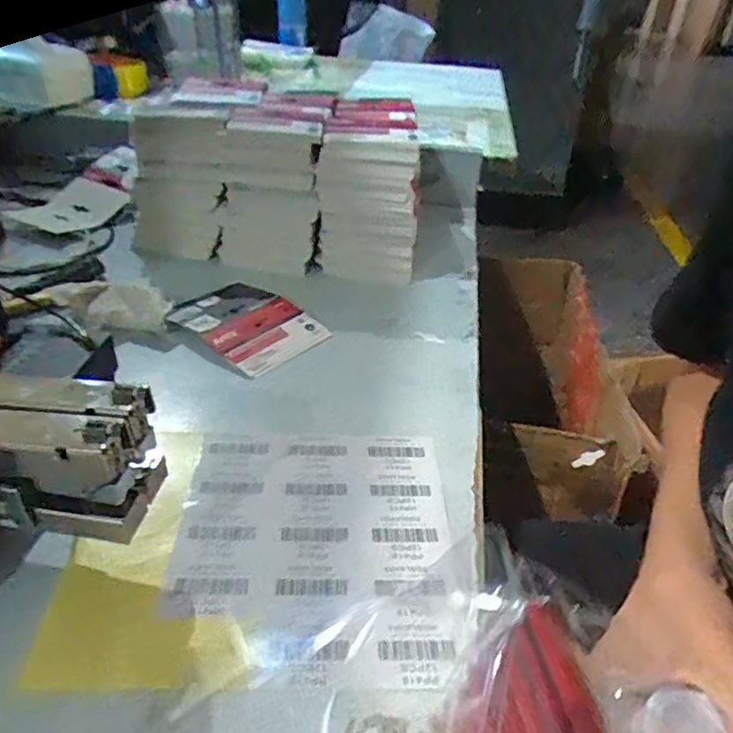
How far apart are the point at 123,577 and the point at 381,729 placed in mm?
174

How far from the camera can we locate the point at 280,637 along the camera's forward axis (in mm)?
341

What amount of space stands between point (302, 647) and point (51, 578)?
6.24 inches

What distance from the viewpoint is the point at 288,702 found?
31.3cm

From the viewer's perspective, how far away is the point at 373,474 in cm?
45.0

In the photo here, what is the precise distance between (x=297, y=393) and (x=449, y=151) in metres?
0.493

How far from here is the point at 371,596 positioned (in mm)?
366

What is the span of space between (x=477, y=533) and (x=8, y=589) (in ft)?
0.946

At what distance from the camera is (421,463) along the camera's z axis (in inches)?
18.21

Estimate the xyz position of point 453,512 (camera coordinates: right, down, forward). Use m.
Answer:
(0.060, 0.101, 0.423)

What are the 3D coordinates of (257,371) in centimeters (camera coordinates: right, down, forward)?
(-9.7, 0.4, 54.2)

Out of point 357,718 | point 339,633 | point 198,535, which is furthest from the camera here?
point 198,535

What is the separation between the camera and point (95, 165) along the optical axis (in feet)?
2.854

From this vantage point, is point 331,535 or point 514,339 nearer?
point 331,535

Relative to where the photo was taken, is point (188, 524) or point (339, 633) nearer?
point (339, 633)

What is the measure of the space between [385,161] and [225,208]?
0.191 meters

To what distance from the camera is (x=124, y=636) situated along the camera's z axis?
1.097ft

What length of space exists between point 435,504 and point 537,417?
0.710 meters

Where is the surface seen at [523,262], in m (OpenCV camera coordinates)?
(0.268, -0.176, 1.033)

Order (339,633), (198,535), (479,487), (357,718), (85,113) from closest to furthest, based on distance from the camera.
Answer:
1. (357,718)
2. (339,633)
3. (198,535)
4. (479,487)
5. (85,113)

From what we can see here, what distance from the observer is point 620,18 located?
1933 mm

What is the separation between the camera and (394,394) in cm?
53.6

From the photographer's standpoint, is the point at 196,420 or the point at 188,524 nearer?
the point at 188,524
